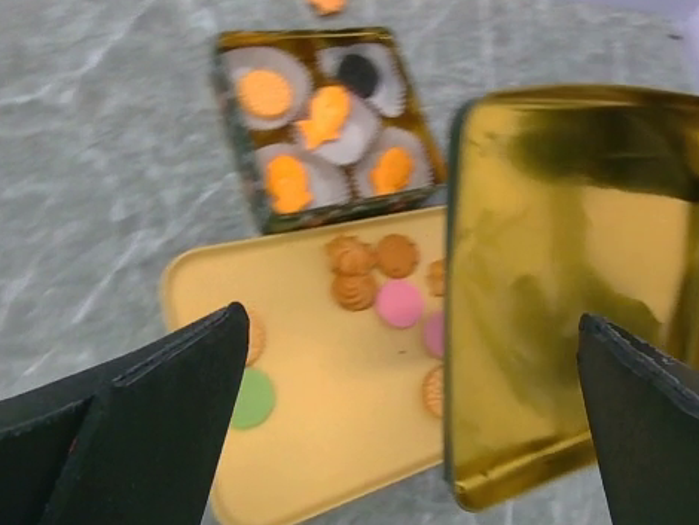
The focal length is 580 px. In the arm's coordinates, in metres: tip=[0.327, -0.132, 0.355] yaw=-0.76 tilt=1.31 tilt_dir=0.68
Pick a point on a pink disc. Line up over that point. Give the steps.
Pink disc: at (397, 299)
Spot straight below the gripper: (229, 438)
Error right in the picture ≈ 0.126 m
Error up in the picture ≈ 0.125 m
Picture right, in the arm's axes = (cos(yaw), sin(yaw)) = (cos(-0.76), sin(-0.76)) = (0.725, -0.689)
Picture up, in the arm's axes = (-sin(yaw), cos(yaw)) = (0.689, 0.725)
Move = error right · picture right + error up · picture up = 0.126 · (0.725, -0.689) + 0.125 · (0.689, 0.725) = (0.177, 0.004) m
Goal = tip + move = (0.327, -0.132) + (0.177, 0.004) = (0.504, -0.128) m
Length of the move = √(0.177² + 0.004²) = 0.177 m
Lined up before the move (within 0.02 m)? 0.177 ≥ 0.02, so no
